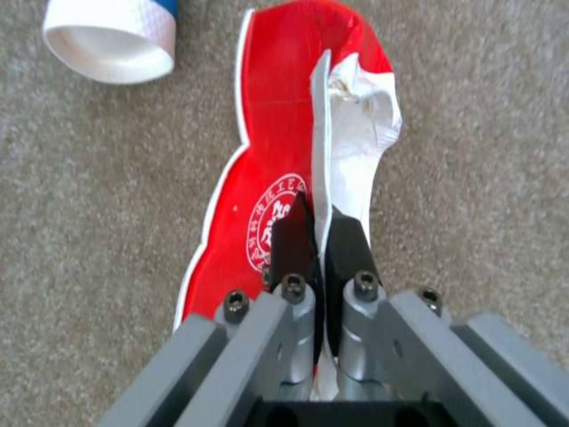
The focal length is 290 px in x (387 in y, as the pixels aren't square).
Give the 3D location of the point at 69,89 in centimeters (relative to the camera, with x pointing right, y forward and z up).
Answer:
(-14.1, 18.2, 5.8)

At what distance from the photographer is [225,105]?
17.8 cm

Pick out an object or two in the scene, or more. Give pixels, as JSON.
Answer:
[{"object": "flattened red paper cup", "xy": [278, 178]}]

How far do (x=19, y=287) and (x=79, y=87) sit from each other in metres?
0.100

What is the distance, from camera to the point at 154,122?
0.178m

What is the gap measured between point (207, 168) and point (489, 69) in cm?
17.4

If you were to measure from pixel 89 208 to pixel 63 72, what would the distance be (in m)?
0.071

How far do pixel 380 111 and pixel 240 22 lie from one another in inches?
4.01

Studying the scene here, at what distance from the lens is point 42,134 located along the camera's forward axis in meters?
0.180

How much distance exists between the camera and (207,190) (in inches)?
6.81

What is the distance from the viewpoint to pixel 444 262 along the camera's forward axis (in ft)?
0.525

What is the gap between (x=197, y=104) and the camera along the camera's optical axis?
178mm

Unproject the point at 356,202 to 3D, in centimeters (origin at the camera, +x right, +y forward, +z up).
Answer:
(3.6, 14.6, 0.3)

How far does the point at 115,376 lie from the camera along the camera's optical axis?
0.164m

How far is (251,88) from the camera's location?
0.173 meters
